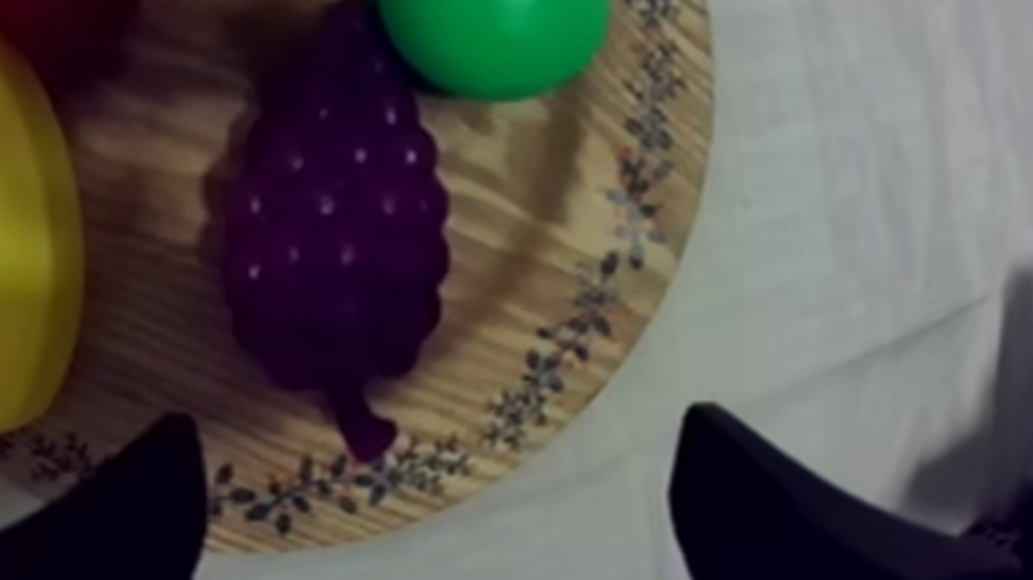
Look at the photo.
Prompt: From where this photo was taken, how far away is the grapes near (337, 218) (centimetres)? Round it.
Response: Depth: 22 cm.

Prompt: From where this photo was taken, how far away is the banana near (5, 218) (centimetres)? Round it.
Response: Depth: 21 cm.

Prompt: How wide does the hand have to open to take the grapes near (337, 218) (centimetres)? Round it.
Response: It's about 6 cm across.

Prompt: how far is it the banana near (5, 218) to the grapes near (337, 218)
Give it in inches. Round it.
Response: approx 4 in

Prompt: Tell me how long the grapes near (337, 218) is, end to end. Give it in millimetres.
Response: close to 126 mm

